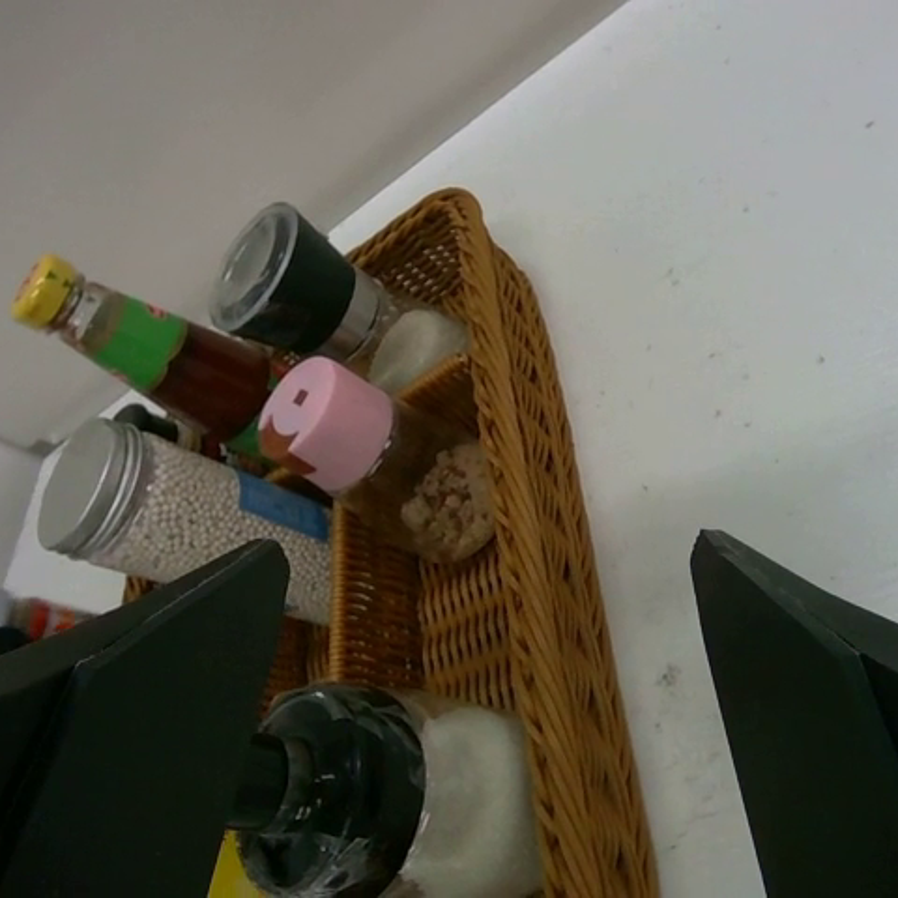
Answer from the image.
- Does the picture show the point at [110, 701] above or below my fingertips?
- The point at [110, 701] appears below the fingertips in the picture.
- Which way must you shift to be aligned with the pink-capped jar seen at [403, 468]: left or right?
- Going by the photo, left.
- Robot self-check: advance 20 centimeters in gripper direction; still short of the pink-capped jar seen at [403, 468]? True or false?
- False
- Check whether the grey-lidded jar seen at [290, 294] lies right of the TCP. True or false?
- False
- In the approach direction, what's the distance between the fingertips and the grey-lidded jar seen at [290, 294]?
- I'd say 0.168 meters.
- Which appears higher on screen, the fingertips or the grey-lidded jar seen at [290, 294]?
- In the picture, the grey-lidded jar seen at [290, 294] appears higher than the fingertips.
